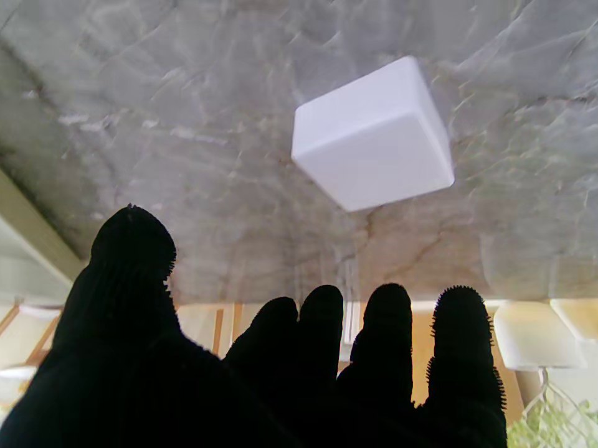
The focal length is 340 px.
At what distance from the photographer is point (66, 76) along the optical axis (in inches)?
6.21

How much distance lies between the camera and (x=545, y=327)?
36.1 cm

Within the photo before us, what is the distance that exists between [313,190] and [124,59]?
12.8cm

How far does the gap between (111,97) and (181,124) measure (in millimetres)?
35

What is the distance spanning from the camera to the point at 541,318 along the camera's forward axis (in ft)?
1.210

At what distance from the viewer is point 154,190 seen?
243 mm

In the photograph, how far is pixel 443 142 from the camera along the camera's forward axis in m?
0.152

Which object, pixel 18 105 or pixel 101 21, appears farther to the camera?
pixel 18 105

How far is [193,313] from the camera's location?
0.529 m

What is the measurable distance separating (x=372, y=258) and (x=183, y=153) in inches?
7.73

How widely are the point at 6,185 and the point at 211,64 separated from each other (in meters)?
0.181

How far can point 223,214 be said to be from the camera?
0.268 m

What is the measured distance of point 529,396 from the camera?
1.047 ft

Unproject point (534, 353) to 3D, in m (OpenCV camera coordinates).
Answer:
(0.237, 0.131, 0.345)

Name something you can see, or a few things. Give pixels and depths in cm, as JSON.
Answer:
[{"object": "white block", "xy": [373, 133], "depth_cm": 13.8}, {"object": "marbled desk", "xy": [554, 125], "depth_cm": 16.5}]

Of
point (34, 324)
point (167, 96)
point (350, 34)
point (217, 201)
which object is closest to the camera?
point (350, 34)

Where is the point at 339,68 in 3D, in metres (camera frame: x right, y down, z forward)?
(0.017, -0.066, 0.146)

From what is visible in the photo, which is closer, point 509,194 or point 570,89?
point 570,89
